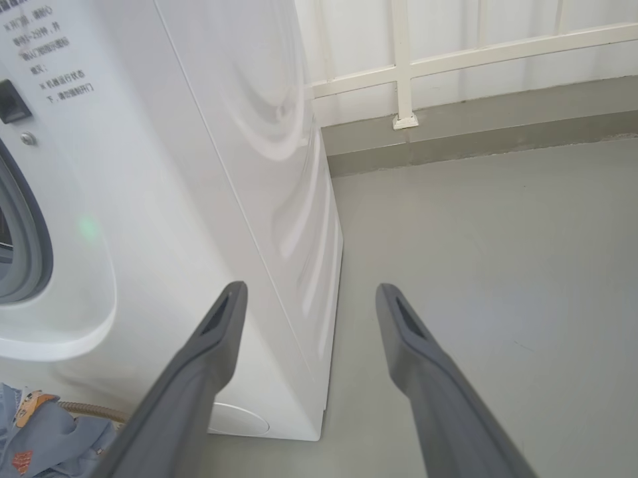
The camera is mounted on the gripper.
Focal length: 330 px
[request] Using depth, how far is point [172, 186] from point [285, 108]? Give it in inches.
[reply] The Euclidean distance from point [172, 186] to point [285, 108] measures 9.1 inches.
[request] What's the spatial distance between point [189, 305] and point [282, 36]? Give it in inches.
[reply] Going straight from point [189, 305] to point [282, 36] covers 12.8 inches.
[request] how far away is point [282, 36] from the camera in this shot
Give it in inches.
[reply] In this image, the depth of point [282, 36] is roughly 14.9 inches.
